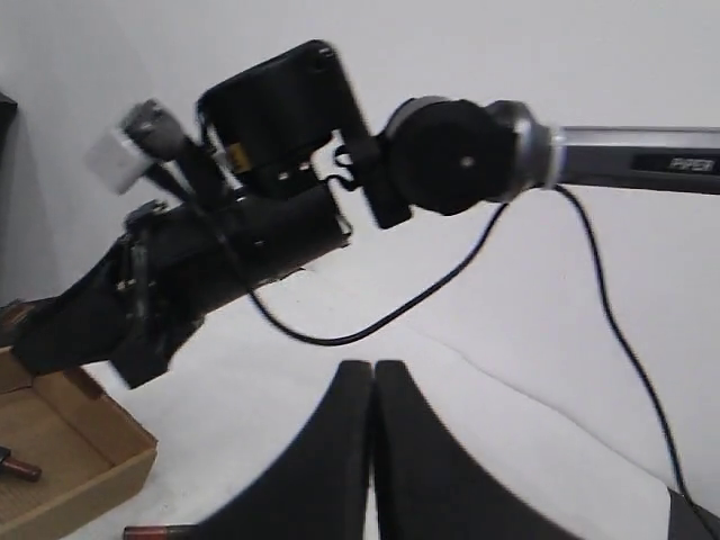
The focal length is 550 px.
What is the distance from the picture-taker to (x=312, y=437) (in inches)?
3.33

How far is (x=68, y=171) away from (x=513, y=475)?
3.552 ft

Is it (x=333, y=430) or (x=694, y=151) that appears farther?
(x=694, y=151)

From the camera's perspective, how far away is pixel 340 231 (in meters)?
0.317

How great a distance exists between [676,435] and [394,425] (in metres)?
0.769

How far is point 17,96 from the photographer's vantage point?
1.265m

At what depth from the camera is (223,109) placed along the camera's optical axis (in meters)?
0.294

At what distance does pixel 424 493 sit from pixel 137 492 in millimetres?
415

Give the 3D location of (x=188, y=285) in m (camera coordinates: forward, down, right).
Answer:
(0.295, 0.021, -0.091)

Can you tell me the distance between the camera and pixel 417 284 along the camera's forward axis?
85.6 centimetres

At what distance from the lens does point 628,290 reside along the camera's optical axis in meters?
0.709

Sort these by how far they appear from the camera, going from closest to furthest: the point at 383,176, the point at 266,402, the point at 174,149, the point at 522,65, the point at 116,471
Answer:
the point at 174,149, the point at 383,176, the point at 116,471, the point at 266,402, the point at 522,65

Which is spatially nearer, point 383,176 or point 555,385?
point 383,176

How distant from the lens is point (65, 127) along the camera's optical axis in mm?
1192

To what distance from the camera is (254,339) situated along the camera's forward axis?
681mm

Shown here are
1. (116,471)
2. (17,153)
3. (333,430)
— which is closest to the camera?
(333,430)

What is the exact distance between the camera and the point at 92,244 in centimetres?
121.4

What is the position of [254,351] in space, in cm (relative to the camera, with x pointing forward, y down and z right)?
(65.6, 12.5, -12.5)

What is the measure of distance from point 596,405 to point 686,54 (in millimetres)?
451

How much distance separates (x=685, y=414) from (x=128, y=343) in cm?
70.1

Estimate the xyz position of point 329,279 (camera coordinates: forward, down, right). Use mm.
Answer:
(935, 56, -54)

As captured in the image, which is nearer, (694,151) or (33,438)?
(694,151)

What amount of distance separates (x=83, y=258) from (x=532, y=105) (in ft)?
3.308
